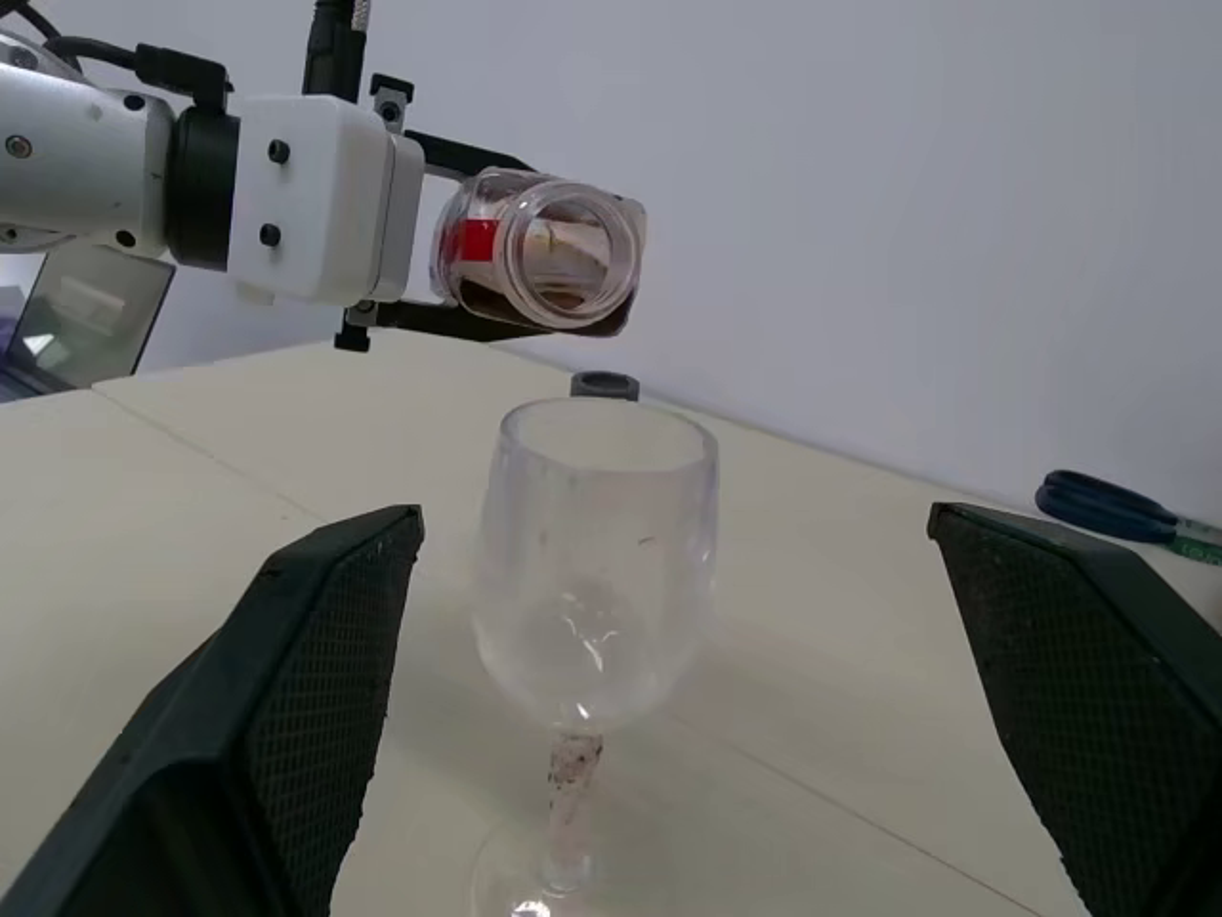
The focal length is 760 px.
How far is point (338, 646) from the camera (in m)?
0.073
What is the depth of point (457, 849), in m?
0.270
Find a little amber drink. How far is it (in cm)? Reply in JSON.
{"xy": [501, 298], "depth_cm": 20.9}
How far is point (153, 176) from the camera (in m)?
0.202
